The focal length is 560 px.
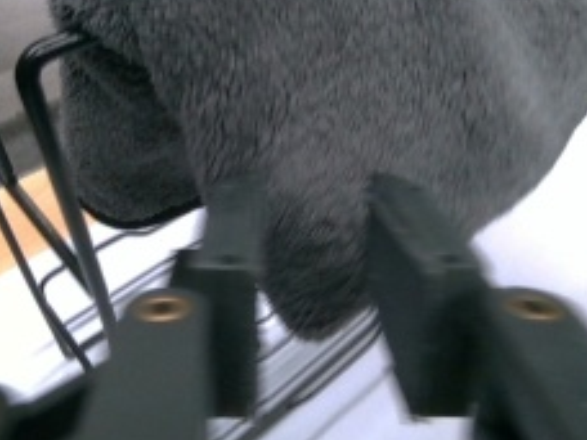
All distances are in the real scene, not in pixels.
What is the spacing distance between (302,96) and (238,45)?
20mm

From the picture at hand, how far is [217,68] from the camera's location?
125 millimetres

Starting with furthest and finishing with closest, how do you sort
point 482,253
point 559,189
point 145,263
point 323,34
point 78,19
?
point 559,189 > point 482,253 > point 145,263 > point 323,34 > point 78,19

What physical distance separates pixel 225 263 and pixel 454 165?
9.1 cm

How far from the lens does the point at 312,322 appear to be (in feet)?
0.48

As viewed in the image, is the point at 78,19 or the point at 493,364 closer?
the point at 493,364

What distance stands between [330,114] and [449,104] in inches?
1.28

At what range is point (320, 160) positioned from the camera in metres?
0.14

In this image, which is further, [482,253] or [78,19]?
[482,253]

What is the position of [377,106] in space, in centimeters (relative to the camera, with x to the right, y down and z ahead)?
(2.1, -2.9, 14.1)

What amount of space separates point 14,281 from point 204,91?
305mm

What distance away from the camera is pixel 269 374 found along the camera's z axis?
34.3 cm

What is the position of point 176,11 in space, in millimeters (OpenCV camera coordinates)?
(-26, -46, 118)

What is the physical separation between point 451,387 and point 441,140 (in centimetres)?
8.5

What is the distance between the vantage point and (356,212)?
140mm

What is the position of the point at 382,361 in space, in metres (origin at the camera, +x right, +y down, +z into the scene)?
(0.054, 0.087, 0.356)

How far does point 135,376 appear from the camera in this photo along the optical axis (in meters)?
0.06

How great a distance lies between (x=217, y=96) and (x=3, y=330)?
28.9 centimetres

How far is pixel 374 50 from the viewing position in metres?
0.14

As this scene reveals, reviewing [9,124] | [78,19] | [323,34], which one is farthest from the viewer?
[9,124]

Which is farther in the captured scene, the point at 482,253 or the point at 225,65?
the point at 482,253

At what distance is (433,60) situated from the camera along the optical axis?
0.469 feet

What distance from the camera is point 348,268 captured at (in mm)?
142
